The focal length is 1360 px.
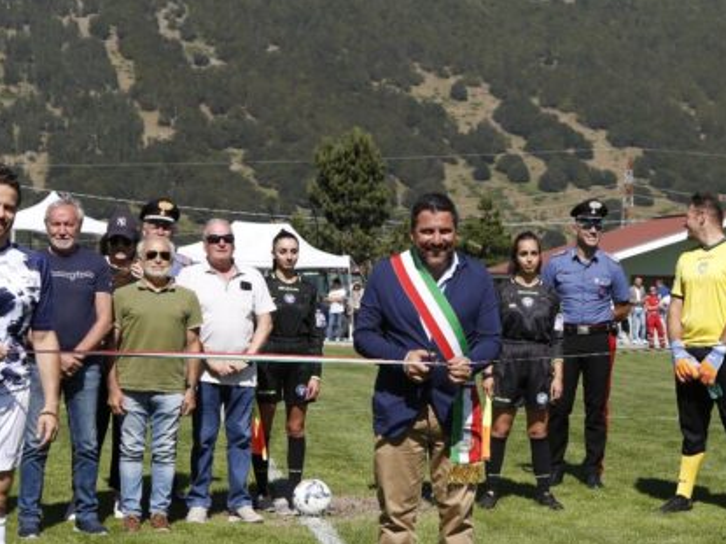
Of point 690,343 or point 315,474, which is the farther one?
point 315,474

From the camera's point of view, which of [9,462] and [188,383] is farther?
[188,383]

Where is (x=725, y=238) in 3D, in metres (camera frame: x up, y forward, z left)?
(0.26, 10.38, -2.79)

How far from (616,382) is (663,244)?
2730cm

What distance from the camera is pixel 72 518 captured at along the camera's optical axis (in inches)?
392

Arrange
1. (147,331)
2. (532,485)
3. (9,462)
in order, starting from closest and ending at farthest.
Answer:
(9,462)
(147,331)
(532,485)

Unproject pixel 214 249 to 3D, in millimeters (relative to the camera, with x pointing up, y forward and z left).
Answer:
(164, 10059, 1084)

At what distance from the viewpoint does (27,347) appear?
7.00 m

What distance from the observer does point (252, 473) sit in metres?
12.6

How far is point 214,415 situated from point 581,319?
3.35m

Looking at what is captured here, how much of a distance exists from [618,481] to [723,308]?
2.76 metres

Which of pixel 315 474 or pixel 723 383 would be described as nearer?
pixel 723 383

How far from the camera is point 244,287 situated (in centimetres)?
1015

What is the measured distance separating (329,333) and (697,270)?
1293 inches

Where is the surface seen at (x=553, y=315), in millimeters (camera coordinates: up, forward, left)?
(-358, 11114, -1563)

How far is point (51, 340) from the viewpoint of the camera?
23.0 ft

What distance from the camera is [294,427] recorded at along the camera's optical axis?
34.8ft

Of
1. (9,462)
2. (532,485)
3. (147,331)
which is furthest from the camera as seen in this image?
(532,485)

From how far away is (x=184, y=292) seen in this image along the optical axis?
9.73m

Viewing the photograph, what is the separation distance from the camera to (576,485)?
12.0m

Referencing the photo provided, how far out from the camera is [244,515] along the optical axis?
10089 millimetres

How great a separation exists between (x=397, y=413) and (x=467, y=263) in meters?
0.91

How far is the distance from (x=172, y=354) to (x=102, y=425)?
77.8 inches
